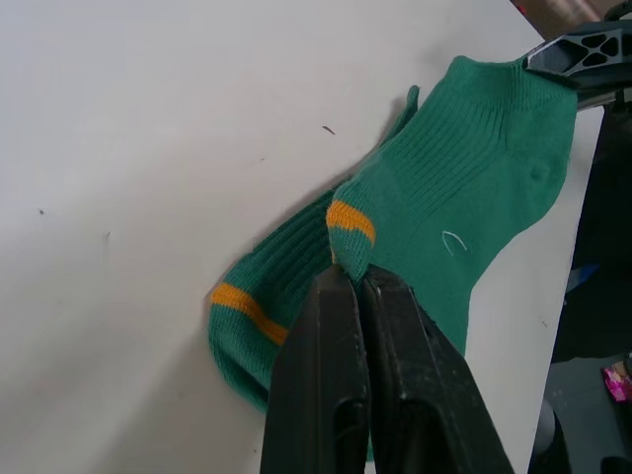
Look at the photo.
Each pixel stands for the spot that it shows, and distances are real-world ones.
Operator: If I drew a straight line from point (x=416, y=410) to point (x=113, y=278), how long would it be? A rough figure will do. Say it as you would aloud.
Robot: nine centimetres
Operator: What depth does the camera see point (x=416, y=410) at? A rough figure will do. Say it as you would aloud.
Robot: six centimetres
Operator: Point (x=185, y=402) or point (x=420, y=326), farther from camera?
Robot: point (x=185, y=402)
